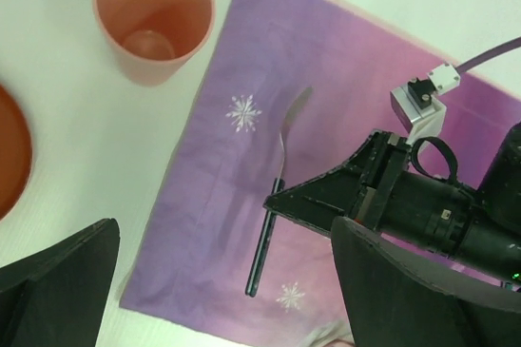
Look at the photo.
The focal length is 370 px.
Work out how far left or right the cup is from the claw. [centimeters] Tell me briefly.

Probably 6.4 cm left.

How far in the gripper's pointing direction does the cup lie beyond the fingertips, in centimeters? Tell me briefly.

Still 25.7 cm.

